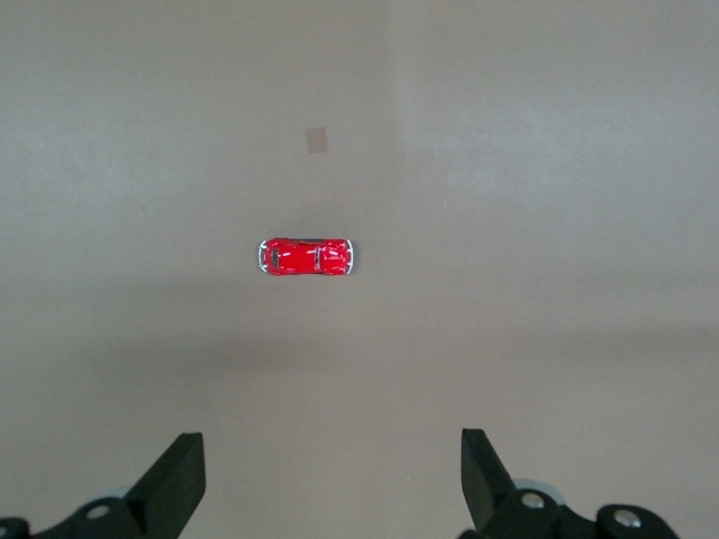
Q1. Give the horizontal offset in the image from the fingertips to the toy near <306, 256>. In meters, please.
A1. 0.060 to the left

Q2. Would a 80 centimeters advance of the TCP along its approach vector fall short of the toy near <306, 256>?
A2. no

